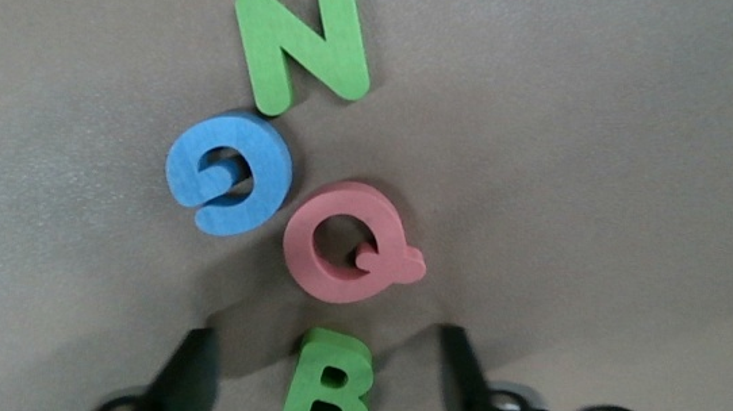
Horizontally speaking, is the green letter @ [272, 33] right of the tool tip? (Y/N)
N
